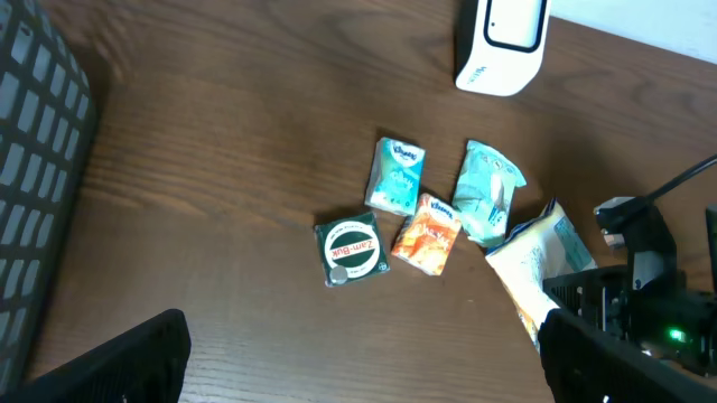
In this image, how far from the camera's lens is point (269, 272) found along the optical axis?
364mm

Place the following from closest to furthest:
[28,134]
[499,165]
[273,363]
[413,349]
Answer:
[28,134]
[273,363]
[413,349]
[499,165]

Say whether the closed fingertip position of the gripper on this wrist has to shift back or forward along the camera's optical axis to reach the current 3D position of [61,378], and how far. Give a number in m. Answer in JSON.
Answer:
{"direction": "back", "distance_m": 0.032}

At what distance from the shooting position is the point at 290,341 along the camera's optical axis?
0.356 meters

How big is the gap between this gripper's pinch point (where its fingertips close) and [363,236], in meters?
0.272

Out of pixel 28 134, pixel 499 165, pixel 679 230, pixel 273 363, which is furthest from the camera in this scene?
pixel 679 230

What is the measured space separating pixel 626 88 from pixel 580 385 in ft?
1.952

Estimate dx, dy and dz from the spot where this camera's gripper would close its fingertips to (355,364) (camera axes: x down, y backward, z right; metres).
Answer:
(0.130, -0.271, -0.005)

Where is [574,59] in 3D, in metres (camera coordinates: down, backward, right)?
(-0.201, -0.507, 0.299)

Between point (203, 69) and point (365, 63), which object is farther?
point (365, 63)

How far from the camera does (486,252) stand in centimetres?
41.9

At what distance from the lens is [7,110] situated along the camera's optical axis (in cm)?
22.1

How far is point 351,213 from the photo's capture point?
0.394m

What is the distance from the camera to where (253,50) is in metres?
0.405

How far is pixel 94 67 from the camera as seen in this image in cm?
36.4

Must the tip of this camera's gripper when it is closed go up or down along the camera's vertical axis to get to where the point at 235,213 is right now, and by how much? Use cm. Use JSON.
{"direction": "up", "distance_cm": 2.3}

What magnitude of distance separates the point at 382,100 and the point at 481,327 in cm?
28.2

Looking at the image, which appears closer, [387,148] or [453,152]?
[387,148]

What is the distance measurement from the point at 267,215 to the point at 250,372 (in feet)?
0.496

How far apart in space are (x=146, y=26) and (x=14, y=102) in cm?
20.1

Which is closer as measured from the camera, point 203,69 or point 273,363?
point 273,363

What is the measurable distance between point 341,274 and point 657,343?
0.863 feet

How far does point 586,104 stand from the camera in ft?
1.632

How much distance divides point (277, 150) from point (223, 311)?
0.171 meters

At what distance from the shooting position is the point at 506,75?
42.5 cm

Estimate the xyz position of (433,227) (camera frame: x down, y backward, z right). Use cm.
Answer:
(2.6, -37.8, 7.4)

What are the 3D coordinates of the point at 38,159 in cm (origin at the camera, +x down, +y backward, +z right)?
(-3.2, -26.5, -23.8)
